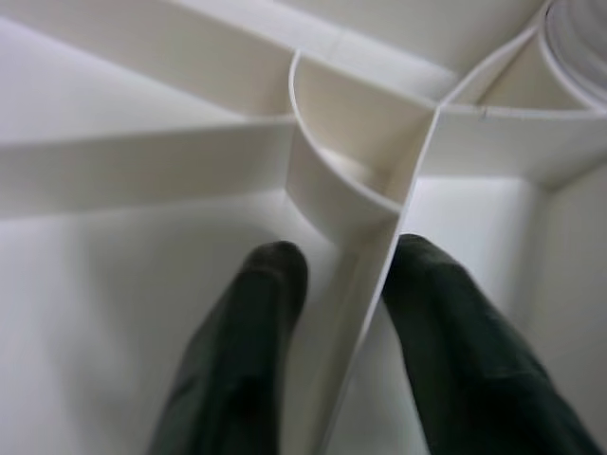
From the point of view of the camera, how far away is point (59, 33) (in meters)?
0.15

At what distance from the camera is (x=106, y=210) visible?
118 mm

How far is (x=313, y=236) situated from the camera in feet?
0.39

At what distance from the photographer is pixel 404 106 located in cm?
10.1

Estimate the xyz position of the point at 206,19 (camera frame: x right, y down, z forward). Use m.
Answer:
(-0.030, -0.062, 0.114)

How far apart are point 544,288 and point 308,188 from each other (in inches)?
2.96

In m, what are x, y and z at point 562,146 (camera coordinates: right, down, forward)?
(0.074, -0.024, 0.111)

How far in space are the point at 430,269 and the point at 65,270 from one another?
102mm

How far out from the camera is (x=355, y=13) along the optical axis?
0.16 m

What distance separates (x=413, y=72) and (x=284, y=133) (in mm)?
87

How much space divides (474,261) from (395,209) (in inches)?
1.67

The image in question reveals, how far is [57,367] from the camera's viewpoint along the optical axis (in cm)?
10.1

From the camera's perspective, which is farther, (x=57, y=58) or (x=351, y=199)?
(x=57, y=58)

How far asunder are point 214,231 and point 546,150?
0.334ft

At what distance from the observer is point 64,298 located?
109mm

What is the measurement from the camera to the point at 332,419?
7.1cm

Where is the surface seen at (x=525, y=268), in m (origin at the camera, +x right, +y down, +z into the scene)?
(0.067, 0.012, 0.118)

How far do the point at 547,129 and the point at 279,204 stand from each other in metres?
0.08

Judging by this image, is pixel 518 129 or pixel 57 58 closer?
pixel 518 129

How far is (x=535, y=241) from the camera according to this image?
12.2 cm
